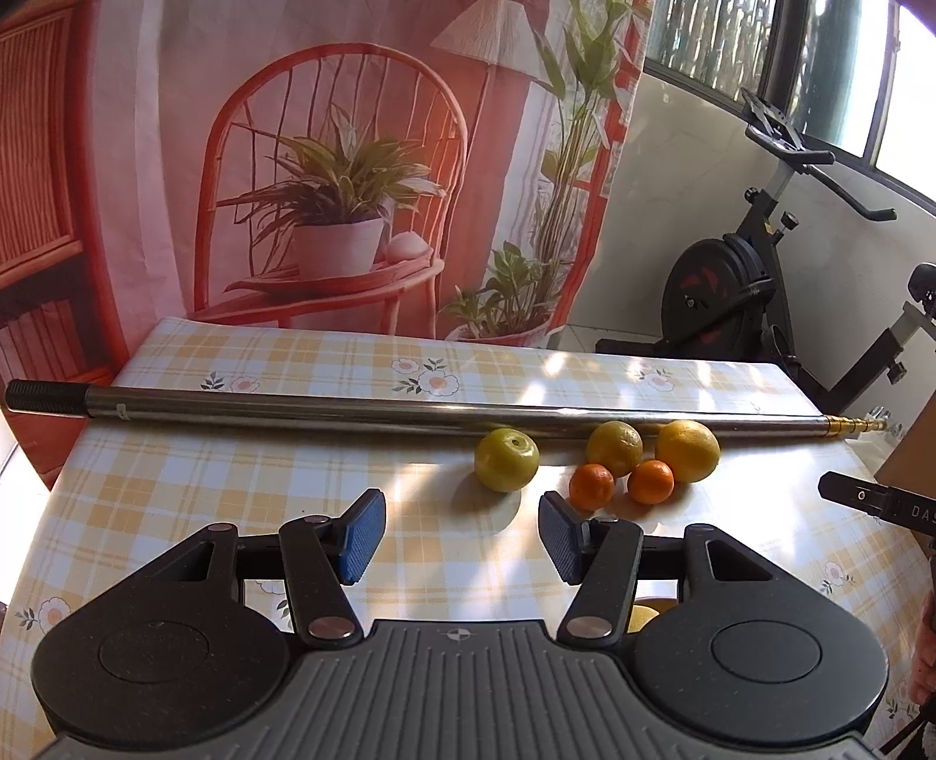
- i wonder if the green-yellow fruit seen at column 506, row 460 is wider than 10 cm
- no
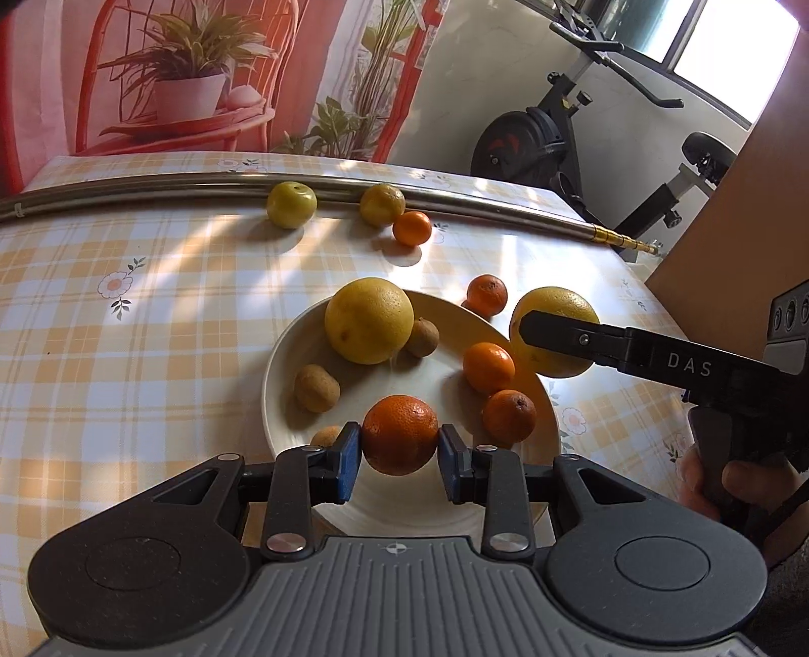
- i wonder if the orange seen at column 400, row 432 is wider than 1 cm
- yes
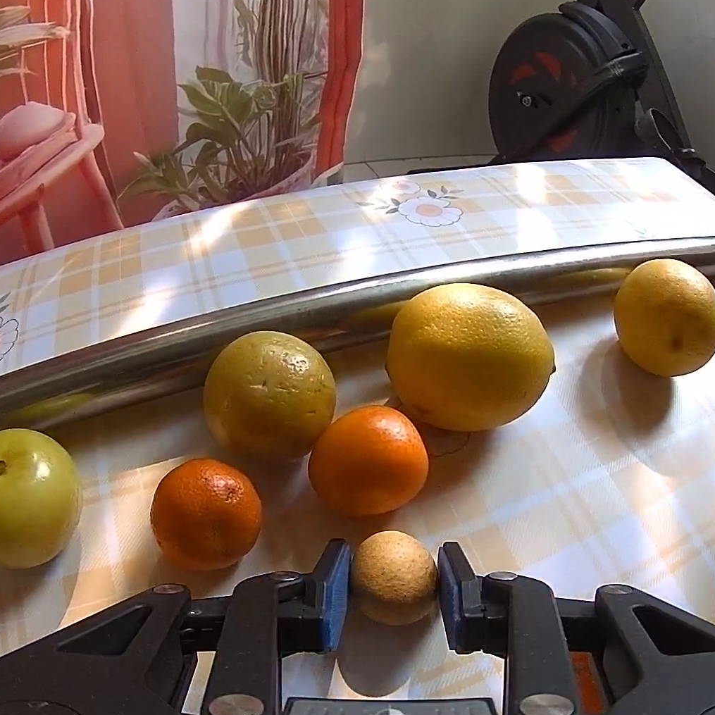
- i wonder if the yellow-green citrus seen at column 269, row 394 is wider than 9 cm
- no
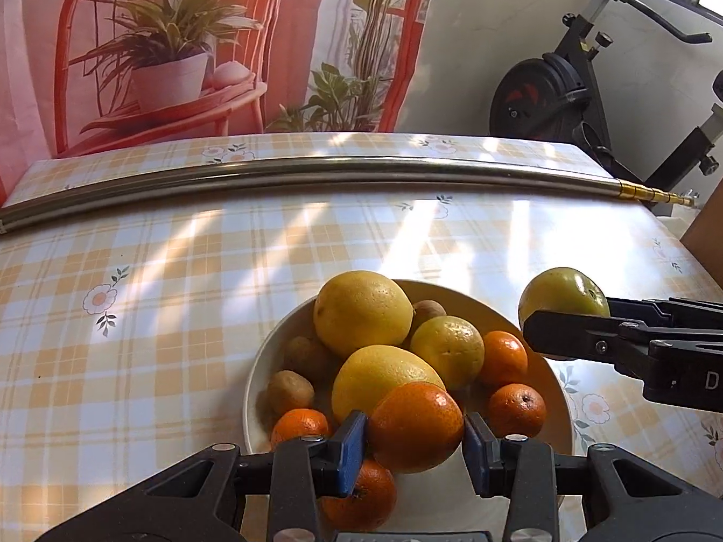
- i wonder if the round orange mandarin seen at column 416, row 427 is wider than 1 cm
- yes
